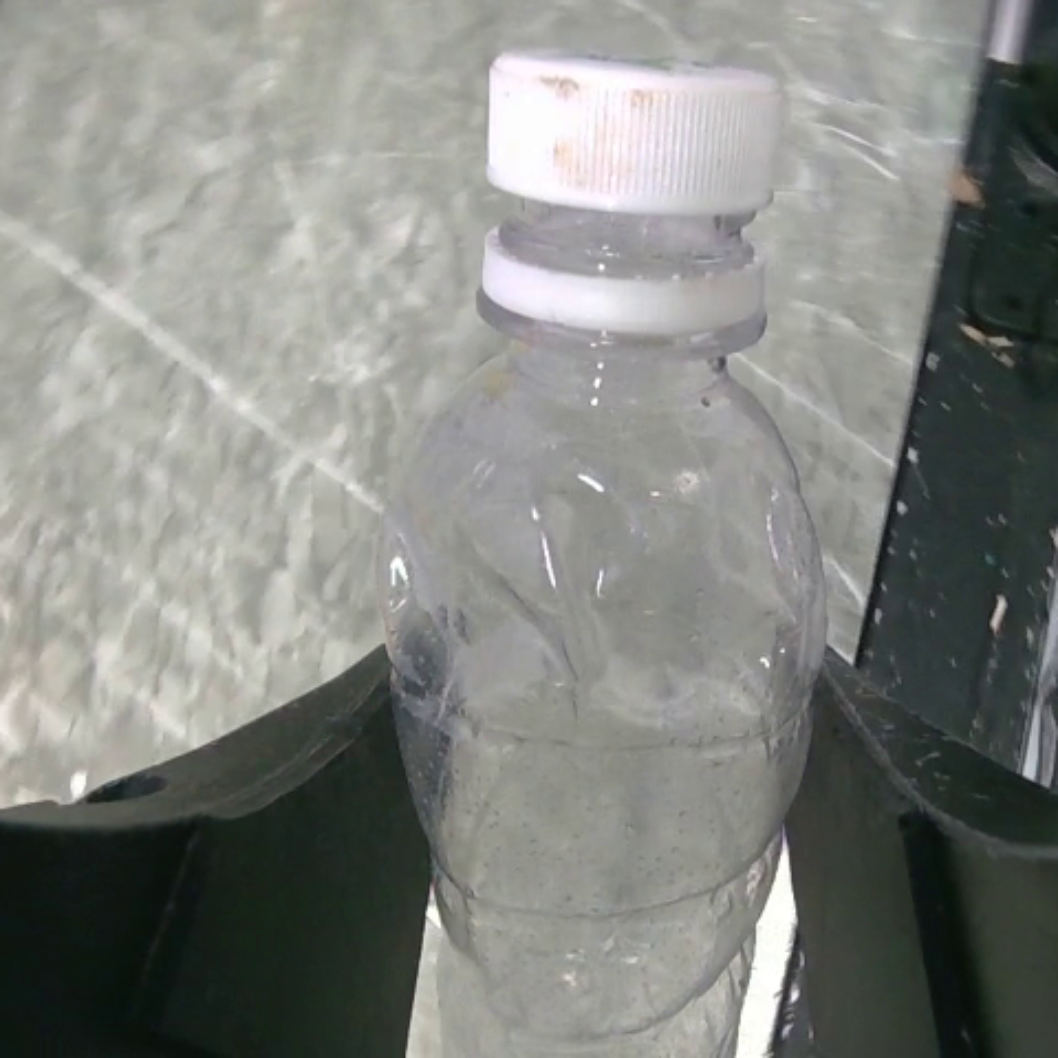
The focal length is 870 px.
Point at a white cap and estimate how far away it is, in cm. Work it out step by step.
Pixel: (589, 133)
Endpoints: (490, 125), (776, 148)
Size in the image = √((776 − 490)² + (148 − 125)²) = 287 px
Real size ≈ 2.7 cm
Distance = focal length × real size ÷ size in the image = 870 × 2.7 ÷ 287 = 8.2 cm
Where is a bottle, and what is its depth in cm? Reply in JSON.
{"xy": [605, 611], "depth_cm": 9.1}
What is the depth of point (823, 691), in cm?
11.0
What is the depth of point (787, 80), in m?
0.352
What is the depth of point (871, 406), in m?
0.327
